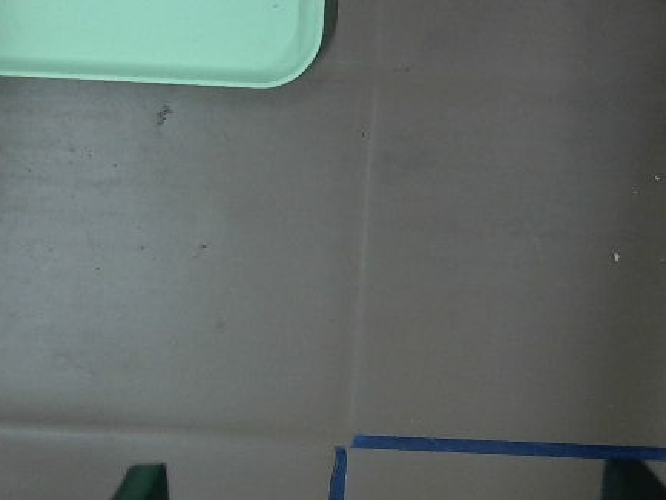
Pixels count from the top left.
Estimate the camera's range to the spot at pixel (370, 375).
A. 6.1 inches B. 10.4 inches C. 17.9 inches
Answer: C. 17.9 inches
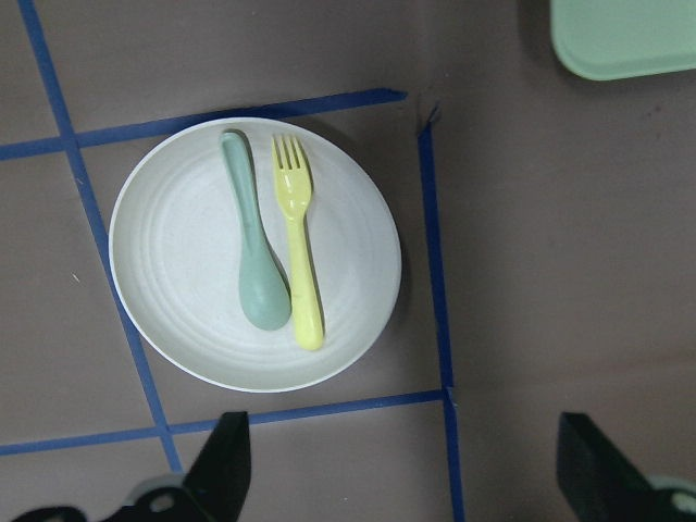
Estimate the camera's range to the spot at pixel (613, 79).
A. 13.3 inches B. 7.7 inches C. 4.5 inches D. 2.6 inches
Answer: A. 13.3 inches
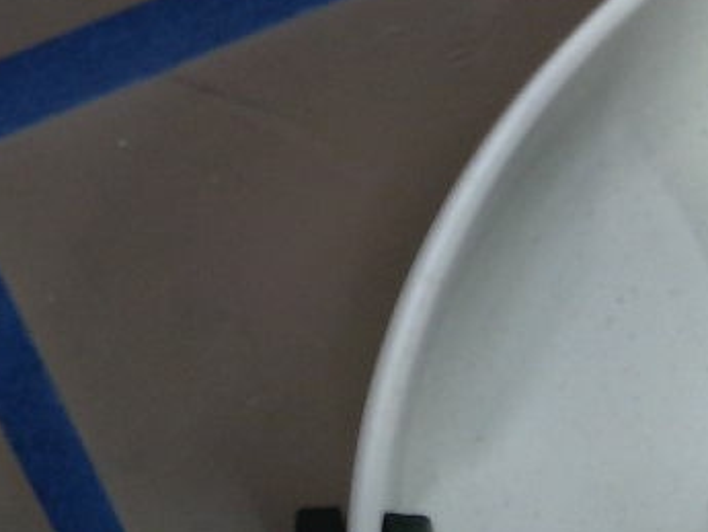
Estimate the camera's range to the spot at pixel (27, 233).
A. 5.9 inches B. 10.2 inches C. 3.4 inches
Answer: A. 5.9 inches
